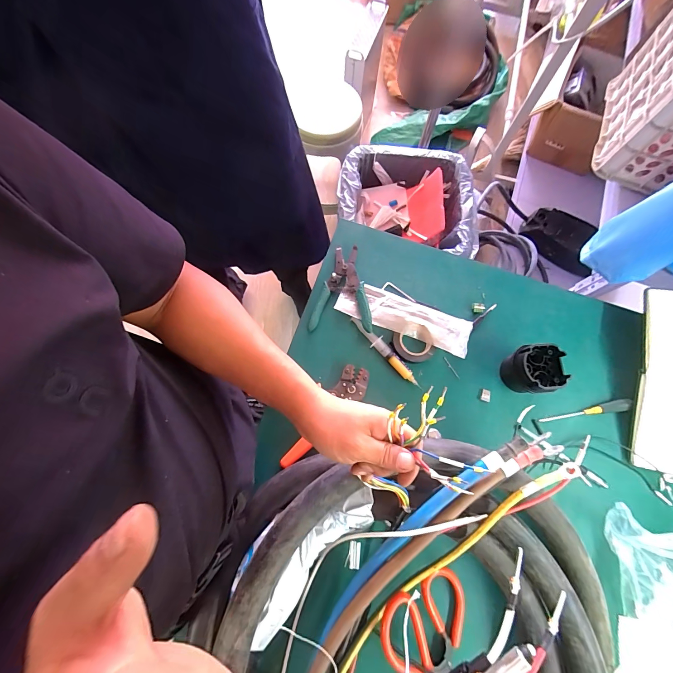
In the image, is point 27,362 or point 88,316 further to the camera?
point 88,316

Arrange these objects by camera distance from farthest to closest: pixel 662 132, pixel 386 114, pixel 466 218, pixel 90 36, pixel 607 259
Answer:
pixel 386 114 > pixel 466 218 > pixel 662 132 > pixel 607 259 > pixel 90 36

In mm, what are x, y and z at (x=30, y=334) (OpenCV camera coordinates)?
(-148, -1, 155)

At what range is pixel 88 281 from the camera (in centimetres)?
18.5

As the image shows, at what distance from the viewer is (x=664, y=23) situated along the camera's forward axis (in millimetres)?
750

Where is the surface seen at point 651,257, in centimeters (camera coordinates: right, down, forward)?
(48.9, -12.3, 49.8)

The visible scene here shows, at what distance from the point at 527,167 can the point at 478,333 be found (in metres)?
1.71

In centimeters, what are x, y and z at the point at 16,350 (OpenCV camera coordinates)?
(-14.8, 0.7, 14.9)

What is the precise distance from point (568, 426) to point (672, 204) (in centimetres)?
35.2

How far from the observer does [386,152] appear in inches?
42.70

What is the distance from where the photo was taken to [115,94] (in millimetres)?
384

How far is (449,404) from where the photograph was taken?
524 mm

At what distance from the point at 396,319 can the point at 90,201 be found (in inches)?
16.44

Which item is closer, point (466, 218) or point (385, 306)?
point (385, 306)

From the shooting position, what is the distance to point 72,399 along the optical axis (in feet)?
0.58

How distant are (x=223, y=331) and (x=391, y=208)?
37.34 inches

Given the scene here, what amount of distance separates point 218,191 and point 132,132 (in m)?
0.15

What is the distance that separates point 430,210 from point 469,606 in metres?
0.98

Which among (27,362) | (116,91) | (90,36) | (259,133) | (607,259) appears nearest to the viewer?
(27,362)

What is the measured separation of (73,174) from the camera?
209 millimetres

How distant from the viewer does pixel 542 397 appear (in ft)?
1.72

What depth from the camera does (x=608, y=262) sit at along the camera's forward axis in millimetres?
565

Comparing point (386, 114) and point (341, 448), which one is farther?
point (386, 114)
